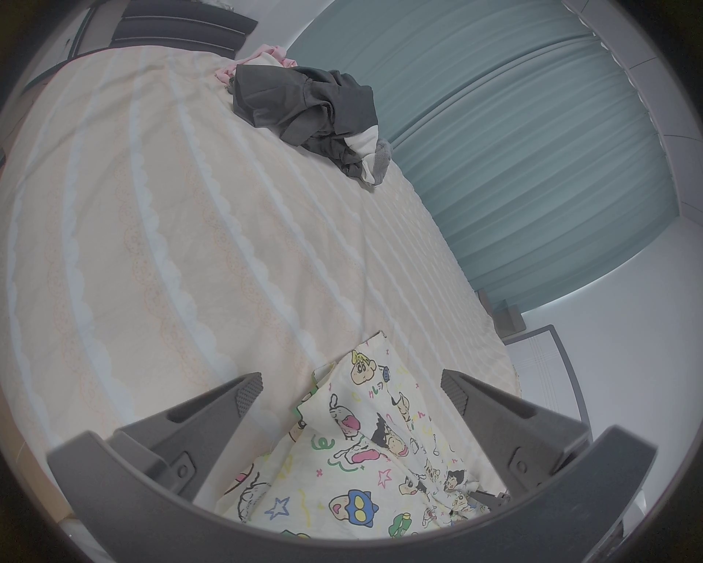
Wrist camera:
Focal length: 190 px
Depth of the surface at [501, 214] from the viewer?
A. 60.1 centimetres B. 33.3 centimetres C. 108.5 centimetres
C
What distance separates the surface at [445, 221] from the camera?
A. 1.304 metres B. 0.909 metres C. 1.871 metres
A
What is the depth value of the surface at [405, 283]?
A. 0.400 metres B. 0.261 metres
A
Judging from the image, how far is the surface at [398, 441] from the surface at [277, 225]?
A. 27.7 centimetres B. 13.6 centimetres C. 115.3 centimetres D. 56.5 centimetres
A
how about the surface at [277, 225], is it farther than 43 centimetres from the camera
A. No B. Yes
A
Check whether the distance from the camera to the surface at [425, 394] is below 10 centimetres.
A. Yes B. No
B
